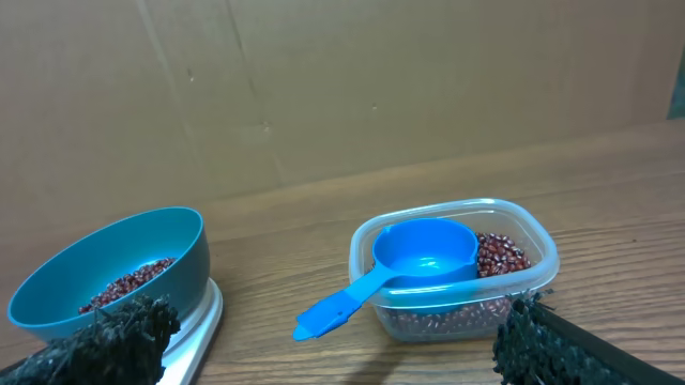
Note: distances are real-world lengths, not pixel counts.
the spot at pixel <146, 17> distance from the spot at pixel <441, 340> = 614 millimeters
depth reading for the spot at pixel <441, 340> = 283 millimeters
camera range to the spot at pixel <35, 239> = 695 millimeters
the spot at pixel <182, 133> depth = 622 millimeters
the spot at pixel <146, 17> depth (from camera) = 543 millimeters
